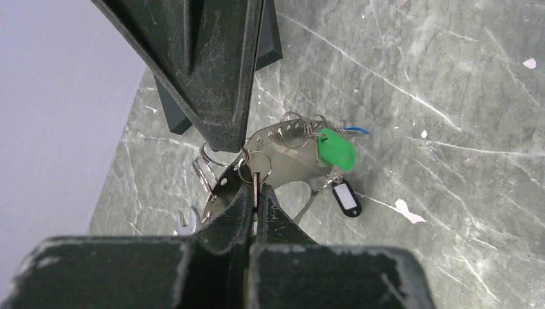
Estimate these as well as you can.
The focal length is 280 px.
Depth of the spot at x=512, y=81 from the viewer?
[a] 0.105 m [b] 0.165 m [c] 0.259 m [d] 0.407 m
[c] 0.259 m
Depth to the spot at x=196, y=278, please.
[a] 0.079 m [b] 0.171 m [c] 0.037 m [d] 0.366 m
[c] 0.037 m
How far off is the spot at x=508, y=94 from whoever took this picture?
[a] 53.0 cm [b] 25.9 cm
[b] 25.9 cm
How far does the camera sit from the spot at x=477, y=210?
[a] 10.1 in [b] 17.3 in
[a] 10.1 in
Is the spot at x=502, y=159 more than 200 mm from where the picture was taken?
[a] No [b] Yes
[b] Yes
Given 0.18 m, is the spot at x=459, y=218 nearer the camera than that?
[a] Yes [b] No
[b] No
